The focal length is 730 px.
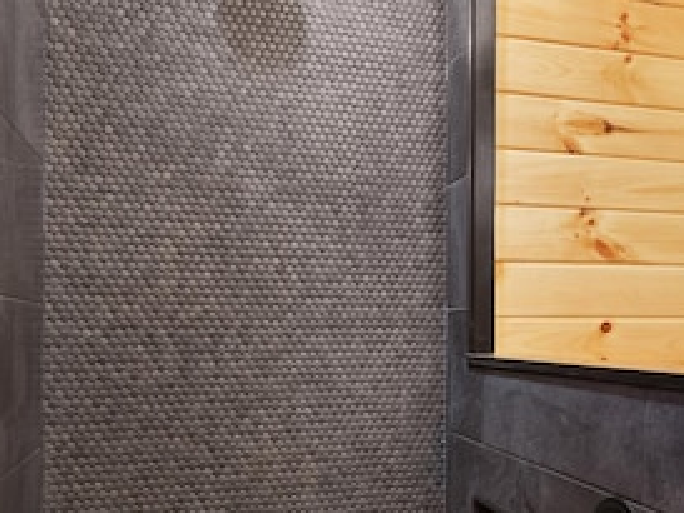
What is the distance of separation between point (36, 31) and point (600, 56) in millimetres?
1280

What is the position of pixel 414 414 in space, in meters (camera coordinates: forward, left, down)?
(1.86, -0.19, 0.41)

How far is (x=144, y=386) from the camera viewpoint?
1754 mm

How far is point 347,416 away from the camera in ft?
6.00

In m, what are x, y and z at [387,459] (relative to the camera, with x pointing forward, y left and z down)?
(1.83, -0.12, 0.52)

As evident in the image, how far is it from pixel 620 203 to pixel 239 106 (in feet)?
3.16

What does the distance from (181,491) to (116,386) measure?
0.29 meters

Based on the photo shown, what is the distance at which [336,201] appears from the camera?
6.18ft

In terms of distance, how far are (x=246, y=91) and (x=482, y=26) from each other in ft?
1.91

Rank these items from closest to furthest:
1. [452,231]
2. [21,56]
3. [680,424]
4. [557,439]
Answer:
[680,424] → [557,439] → [21,56] → [452,231]

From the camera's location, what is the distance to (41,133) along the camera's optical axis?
1746 millimetres

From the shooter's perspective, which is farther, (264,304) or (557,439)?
(264,304)

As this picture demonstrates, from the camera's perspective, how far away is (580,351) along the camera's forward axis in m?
1.72

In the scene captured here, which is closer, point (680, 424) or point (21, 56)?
point (680, 424)

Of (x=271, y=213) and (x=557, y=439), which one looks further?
(x=271, y=213)

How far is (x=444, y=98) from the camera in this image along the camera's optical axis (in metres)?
1.97

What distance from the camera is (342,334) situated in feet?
6.06

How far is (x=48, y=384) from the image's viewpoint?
5.64 feet

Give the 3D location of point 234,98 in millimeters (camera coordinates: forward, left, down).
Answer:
(1869, 244, -365)

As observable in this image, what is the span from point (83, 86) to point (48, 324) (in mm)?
543

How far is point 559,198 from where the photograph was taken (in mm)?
1767

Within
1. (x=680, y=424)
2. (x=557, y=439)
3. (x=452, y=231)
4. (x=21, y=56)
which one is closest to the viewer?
(x=680, y=424)

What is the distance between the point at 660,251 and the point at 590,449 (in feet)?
2.78
